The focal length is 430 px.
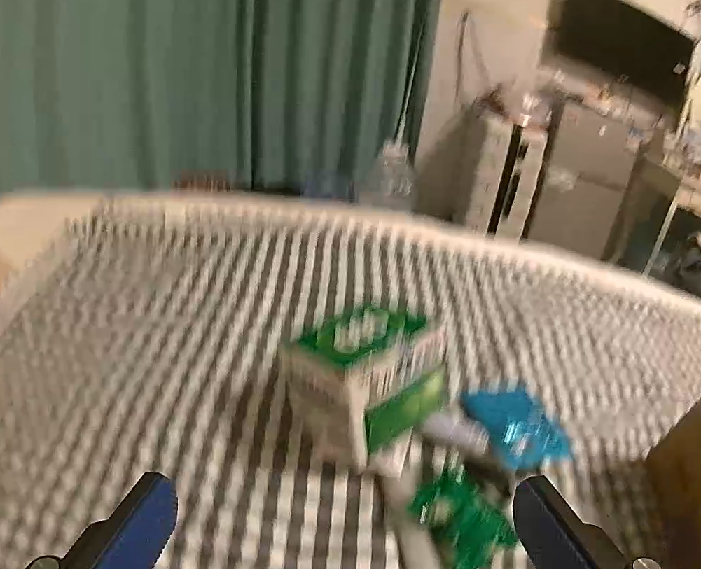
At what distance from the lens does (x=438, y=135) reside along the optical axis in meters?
1.996

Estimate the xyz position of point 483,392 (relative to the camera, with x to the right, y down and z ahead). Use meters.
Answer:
(0.116, 0.092, 0.354)

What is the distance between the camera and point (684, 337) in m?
0.468

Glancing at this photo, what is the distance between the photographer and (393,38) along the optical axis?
6.025ft

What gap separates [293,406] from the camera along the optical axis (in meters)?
0.311

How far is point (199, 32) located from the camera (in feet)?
5.006

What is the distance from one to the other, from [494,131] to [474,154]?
0.564ft

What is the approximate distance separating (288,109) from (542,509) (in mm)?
2237

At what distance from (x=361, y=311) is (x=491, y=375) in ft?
0.492

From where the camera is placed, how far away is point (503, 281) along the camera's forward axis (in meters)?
0.506

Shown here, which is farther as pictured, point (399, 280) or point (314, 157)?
point (314, 157)

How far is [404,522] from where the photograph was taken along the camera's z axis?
257mm

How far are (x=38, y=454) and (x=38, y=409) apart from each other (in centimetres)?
5.0

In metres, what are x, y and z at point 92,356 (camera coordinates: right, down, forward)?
(-0.243, 0.059, 0.351)

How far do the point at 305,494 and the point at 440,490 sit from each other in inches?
3.69

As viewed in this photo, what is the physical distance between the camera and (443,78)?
1.862 meters

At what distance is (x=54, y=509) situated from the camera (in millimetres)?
225

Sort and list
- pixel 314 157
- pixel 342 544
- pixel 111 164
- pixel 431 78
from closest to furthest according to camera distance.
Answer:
pixel 342 544 → pixel 111 164 → pixel 431 78 → pixel 314 157

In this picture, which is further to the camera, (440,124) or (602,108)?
(440,124)

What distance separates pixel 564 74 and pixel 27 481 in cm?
225.9

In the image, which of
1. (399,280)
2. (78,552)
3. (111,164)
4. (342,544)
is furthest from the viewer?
(111,164)

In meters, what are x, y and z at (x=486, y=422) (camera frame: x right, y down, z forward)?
(0.107, 0.105, 0.314)
